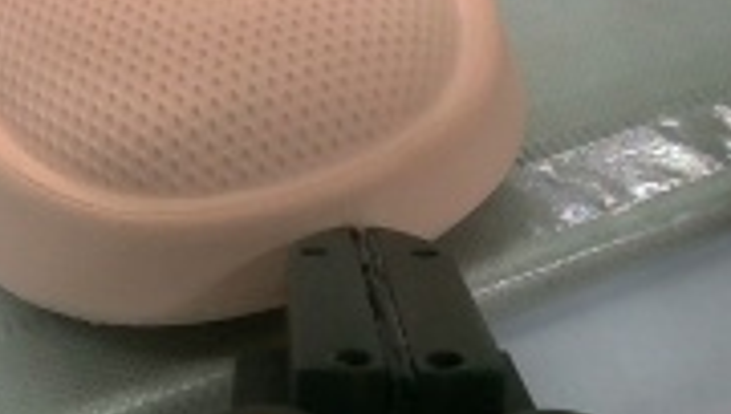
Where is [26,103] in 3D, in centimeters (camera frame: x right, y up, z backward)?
(-4.1, 1.2, -10.5)

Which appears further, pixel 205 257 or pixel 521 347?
pixel 521 347

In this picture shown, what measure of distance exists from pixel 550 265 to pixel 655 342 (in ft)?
0.061

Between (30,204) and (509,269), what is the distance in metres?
0.064

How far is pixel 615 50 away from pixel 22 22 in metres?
0.097

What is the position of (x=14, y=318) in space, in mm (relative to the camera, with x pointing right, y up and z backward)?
(-48, -15, -117)

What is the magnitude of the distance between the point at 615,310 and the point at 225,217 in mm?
61

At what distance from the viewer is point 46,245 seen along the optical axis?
10.1 centimetres

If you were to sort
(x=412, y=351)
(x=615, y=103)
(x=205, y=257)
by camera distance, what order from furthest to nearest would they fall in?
(x=615, y=103), (x=205, y=257), (x=412, y=351)

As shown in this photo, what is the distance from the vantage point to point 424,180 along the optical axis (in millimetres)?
110

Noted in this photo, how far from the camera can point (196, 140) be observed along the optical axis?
0.105m

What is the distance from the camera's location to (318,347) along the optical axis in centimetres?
8.2

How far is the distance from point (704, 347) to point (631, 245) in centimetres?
1.8

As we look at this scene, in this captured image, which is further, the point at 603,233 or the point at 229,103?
the point at 603,233

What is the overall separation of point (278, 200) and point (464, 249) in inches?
1.36

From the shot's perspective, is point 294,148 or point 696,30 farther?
point 696,30

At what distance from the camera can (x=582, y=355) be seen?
0.409 feet

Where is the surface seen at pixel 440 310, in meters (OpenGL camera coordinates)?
(0.007, -0.011, -0.089)

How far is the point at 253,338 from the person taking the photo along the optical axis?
0.100m

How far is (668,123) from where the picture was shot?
147 millimetres

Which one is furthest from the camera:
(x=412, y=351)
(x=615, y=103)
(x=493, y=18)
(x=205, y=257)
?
(x=615, y=103)

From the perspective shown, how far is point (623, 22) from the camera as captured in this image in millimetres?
162

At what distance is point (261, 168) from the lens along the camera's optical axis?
104 mm
